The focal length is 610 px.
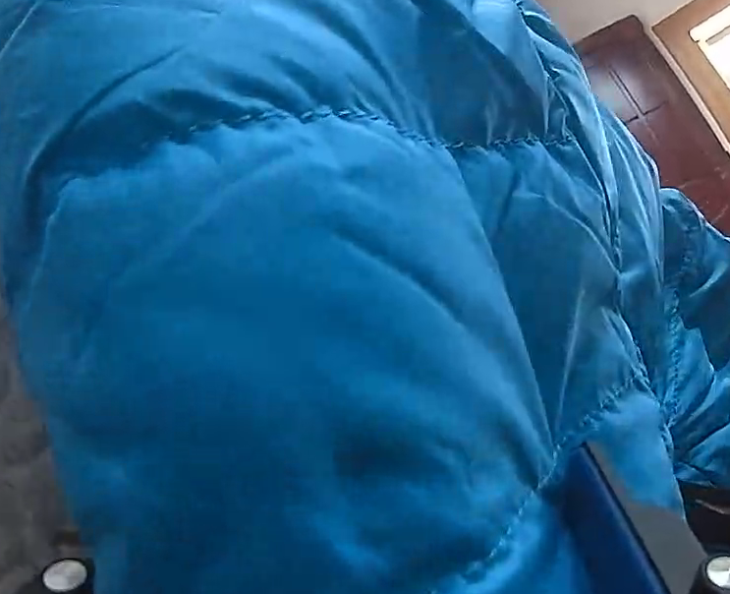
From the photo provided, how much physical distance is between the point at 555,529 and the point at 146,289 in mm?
75

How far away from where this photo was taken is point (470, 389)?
0.090m

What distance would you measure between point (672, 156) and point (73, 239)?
2.587m

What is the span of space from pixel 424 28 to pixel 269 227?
0.068 metres

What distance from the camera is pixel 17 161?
88mm

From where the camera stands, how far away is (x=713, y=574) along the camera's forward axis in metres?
0.069

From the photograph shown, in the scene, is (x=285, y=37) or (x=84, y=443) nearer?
(x=84, y=443)

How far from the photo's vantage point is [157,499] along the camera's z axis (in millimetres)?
73

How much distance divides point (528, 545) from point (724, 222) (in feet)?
8.109

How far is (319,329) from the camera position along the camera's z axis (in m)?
0.082

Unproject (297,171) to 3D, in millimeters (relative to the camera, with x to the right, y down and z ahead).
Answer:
(-10, -19, 89)

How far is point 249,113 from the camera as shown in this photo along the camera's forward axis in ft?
0.298

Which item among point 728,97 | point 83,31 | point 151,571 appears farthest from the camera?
point 728,97

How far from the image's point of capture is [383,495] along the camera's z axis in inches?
3.06

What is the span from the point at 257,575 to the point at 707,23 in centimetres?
293.5

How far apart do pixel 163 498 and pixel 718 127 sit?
2732 millimetres

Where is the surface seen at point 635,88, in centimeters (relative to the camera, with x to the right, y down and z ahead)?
(117.1, -92.2, 234.6)

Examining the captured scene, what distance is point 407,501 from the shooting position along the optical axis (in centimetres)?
7.9

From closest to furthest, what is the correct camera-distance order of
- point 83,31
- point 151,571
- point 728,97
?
point 151,571 < point 83,31 < point 728,97

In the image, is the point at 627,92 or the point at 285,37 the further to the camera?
the point at 627,92

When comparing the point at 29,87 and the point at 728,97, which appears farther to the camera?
the point at 728,97

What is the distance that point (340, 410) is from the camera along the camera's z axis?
0.079m

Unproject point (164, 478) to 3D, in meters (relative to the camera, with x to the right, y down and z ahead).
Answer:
(-0.026, 0.023, 0.074)
